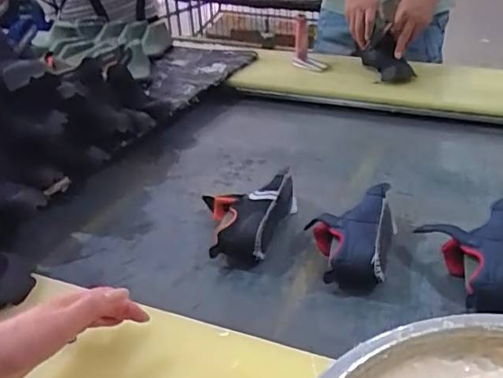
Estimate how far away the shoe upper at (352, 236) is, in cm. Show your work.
Opposite edges: (369, 187), (369, 292)
Real size: about 13.9 cm
Apparent size = 292 - 187 = 105 px
Focal length: about 550 px
Depth = focal length * real size / apparent size = 550 * 13.9 / 105 = 72.8 cm
